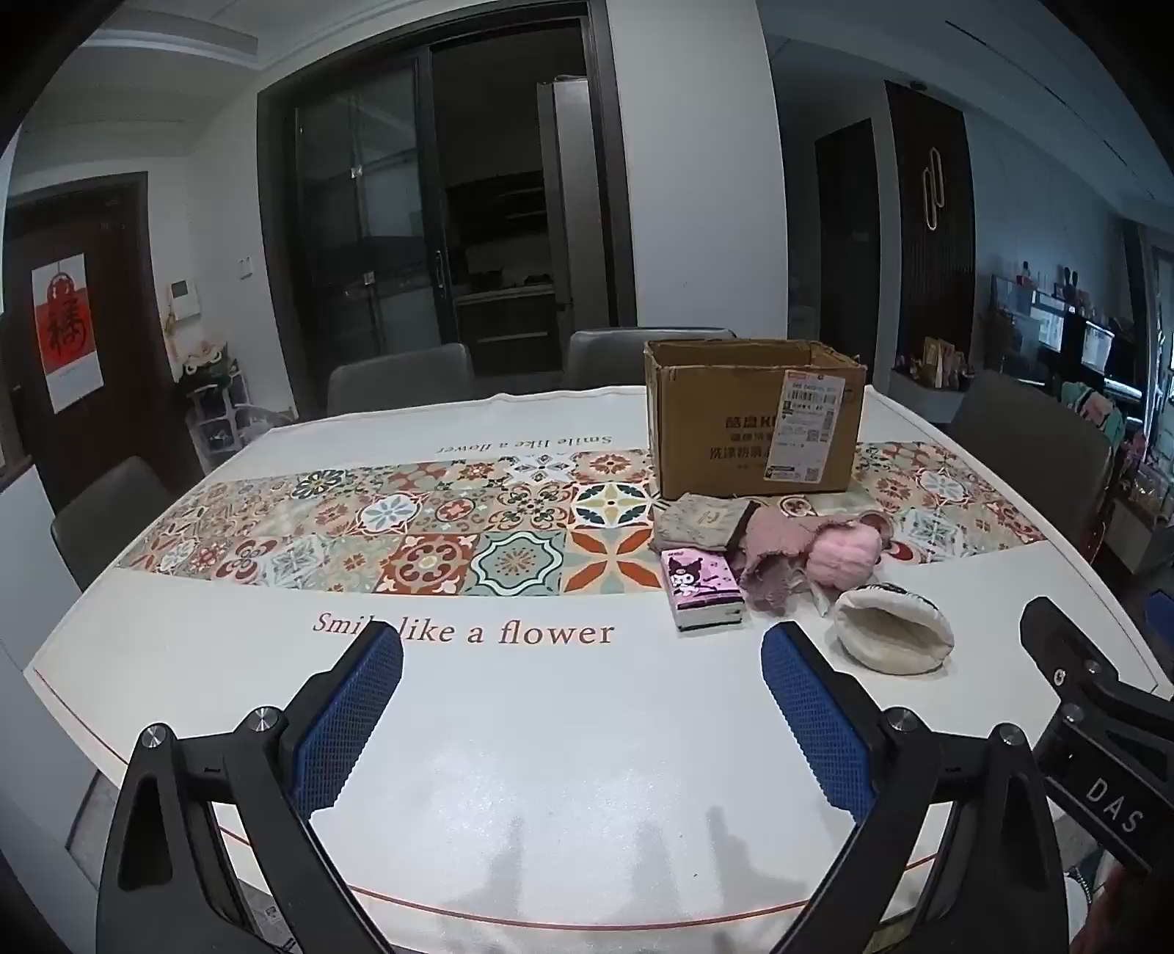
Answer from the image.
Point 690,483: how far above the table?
23 millimetres
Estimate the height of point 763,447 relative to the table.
63 millimetres
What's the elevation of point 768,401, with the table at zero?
115 millimetres
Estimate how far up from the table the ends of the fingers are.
163 millimetres
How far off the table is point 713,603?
26 millimetres
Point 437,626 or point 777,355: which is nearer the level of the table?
point 437,626
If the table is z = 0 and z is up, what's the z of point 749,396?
120 millimetres
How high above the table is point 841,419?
94 millimetres
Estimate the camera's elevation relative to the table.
259 millimetres
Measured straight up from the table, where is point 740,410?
105 millimetres
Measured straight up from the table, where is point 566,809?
0 millimetres
